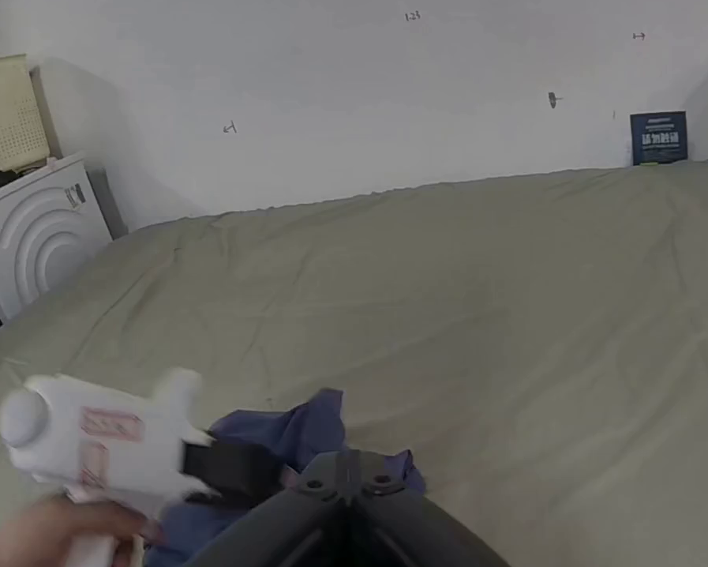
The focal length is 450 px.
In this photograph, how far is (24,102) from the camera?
1.36 meters

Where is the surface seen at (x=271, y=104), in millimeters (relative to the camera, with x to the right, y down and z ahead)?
(-251, -546, 1286)

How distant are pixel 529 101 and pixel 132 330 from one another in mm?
1116

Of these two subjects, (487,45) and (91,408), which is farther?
(487,45)

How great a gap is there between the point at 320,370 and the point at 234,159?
3.441 ft

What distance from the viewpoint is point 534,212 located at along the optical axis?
0.86 metres

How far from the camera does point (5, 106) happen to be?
4.166 feet

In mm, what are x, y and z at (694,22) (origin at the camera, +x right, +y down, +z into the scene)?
(928, -693, 840)

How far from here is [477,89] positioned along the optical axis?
111.6cm

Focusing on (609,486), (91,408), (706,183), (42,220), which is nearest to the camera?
(91,408)

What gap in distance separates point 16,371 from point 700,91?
1.81 meters

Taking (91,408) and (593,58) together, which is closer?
(91,408)

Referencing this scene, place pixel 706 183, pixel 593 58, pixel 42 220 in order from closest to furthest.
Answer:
pixel 706 183
pixel 593 58
pixel 42 220

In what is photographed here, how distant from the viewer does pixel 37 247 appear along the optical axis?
1.23 m

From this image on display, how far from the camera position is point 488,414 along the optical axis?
1.441 ft

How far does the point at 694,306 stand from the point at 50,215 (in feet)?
5.58

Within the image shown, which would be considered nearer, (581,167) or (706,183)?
(706,183)

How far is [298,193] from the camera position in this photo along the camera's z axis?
1405mm

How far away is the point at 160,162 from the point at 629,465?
5.301 feet

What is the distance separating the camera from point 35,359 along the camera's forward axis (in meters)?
0.77

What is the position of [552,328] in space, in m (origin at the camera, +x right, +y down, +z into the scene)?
(0.250, 0.057, 0.529)

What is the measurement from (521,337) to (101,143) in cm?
167.4

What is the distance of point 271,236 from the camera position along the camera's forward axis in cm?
107.6
